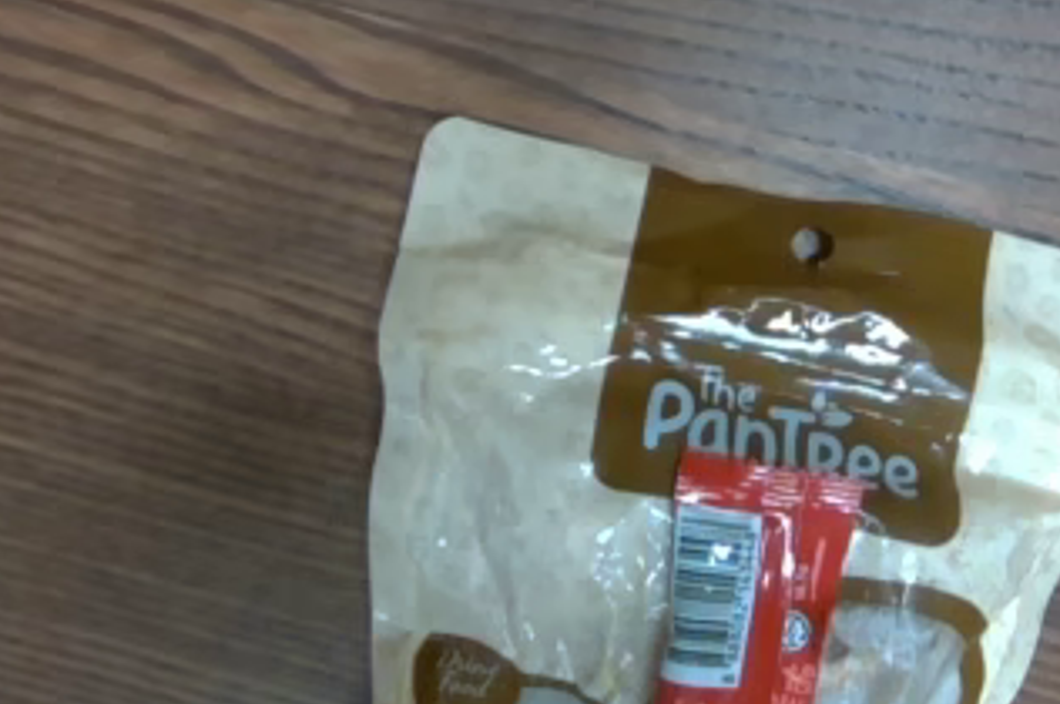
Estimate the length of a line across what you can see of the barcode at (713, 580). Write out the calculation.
True span ≈ 3.2 cm
Opposite edges: (703, 683), (720, 510)
Span in the image = sqrt((720 - 703)^2 + (683 - 510)^2) = 174 px
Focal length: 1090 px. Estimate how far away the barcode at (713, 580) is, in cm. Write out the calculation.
Depth = focal length * true span / span in the image = 1090 * 3.2 / 174 = 20.0 cm
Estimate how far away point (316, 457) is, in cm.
22.7
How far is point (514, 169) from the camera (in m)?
0.211
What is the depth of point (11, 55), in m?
0.211
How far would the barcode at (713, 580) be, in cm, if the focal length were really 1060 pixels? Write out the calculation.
Depth = focal length * true span / span in the image = 1060 * 3.2 / 174 = 19.5 cm
